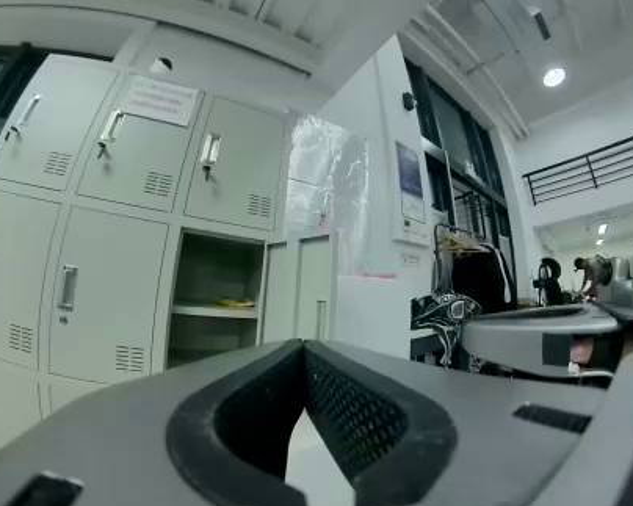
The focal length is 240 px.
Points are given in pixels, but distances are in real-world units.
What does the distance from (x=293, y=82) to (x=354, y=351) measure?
5.879 feet

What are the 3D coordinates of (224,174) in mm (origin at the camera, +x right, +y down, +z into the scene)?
(-270, -228, 638)

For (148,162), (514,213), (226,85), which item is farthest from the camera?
(514,213)

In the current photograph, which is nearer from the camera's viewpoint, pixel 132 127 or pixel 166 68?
pixel 132 127

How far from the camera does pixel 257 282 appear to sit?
88.5 cm

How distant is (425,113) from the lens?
3.14 m

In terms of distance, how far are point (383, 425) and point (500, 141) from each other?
6.90 metres

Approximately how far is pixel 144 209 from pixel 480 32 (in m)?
5.63

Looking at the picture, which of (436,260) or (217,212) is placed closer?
(217,212)

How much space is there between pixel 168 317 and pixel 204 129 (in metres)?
0.55

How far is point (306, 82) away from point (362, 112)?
1.774ft

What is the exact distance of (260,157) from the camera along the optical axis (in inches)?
27.71

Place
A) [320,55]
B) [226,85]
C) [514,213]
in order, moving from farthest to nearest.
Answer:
[514,213]
[320,55]
[226,85]

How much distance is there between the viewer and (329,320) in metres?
0.49

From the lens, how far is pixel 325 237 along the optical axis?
20.88 inches

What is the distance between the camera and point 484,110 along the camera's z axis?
13.986 feet

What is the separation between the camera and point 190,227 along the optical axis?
0.58 meters

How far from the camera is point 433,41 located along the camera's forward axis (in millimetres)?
3060

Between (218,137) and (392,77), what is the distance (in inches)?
95.39

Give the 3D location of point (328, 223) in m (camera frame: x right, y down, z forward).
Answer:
(0.046, -0.115, 0.910)

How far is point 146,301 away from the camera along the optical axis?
501mm

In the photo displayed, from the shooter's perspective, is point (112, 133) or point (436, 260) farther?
point (436, 260)

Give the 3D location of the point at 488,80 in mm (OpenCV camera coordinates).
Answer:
(3792, -3594, 3698)
